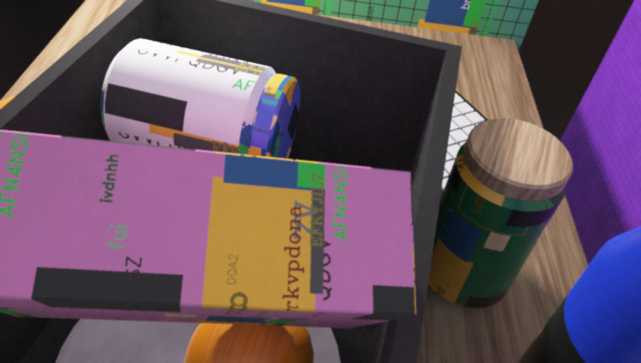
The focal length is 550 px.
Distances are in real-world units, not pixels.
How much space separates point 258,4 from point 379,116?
0.138 meters

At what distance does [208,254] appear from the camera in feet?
0.663

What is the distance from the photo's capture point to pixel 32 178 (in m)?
0.196

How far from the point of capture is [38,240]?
0.190 metres

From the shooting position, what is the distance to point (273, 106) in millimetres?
352

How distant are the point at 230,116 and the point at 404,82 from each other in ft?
0.533

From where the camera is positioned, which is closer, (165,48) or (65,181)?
(65,181)

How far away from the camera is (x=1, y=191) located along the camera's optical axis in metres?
0.192

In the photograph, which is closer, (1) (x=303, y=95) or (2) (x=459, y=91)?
(1) (x=303, y=95)

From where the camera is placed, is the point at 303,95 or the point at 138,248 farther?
the point at 303,95

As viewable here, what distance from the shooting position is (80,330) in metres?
0.387

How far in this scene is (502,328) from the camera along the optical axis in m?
0.444

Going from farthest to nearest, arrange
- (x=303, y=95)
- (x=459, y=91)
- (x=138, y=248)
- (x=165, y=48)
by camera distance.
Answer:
(x=459, y=91) → (x=303, y=95) → (x=165, y=48) → (x=138, y=248)

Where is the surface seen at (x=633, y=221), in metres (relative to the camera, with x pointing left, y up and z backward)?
(-0.395, -0.050, -0.687)

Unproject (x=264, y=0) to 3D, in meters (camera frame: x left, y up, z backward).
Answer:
(0.079, 0.258, -0.778)

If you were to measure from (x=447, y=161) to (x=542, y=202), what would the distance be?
0.656ft

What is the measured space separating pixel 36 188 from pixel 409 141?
343 mm

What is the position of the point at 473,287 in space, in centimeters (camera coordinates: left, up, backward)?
(-12.1, -8.4, -43.0)

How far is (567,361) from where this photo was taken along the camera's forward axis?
10.76 inches

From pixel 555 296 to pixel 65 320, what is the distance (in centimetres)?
40.0

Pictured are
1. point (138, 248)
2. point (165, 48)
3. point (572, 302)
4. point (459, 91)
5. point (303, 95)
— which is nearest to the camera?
point (138, 248)

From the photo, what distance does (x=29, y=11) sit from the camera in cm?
227.1

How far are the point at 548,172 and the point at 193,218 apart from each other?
10.12 inches
